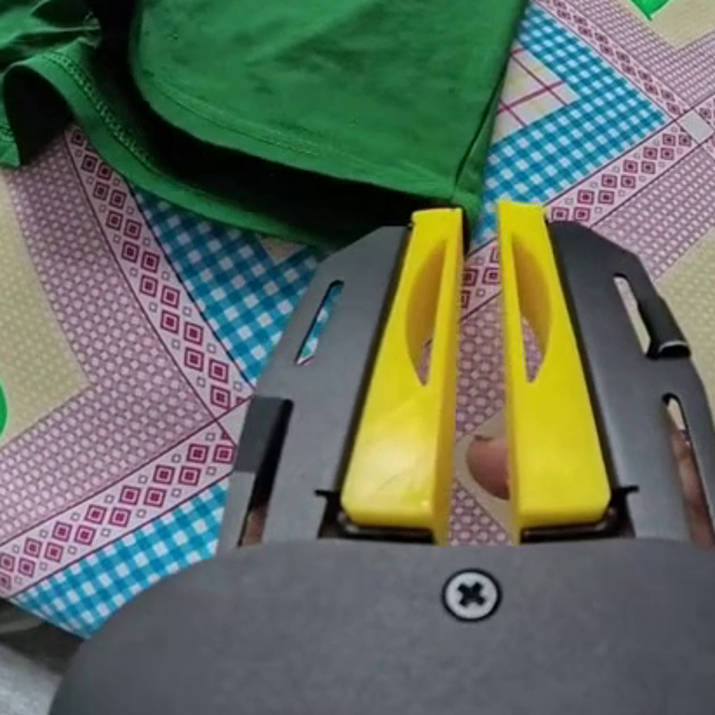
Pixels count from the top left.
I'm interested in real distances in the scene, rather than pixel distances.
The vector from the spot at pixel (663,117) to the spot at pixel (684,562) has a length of 10.3 in.
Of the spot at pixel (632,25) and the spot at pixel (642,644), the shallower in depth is the spot at pixel (642,644).
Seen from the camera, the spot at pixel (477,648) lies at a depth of 1.9 in.
